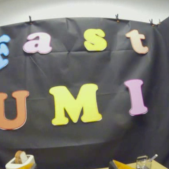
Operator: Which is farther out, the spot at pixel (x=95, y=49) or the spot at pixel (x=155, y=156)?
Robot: The spot at pixel (x=95, y=49)
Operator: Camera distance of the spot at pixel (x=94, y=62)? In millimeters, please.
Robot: Approximately 1104 mm
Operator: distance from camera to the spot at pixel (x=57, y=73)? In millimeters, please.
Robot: Approximately 1038 mm
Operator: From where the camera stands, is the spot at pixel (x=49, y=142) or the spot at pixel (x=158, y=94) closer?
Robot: The spot at pixel (x=49, y=142)
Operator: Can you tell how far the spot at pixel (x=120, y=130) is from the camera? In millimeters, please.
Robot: Approximately 957 mm
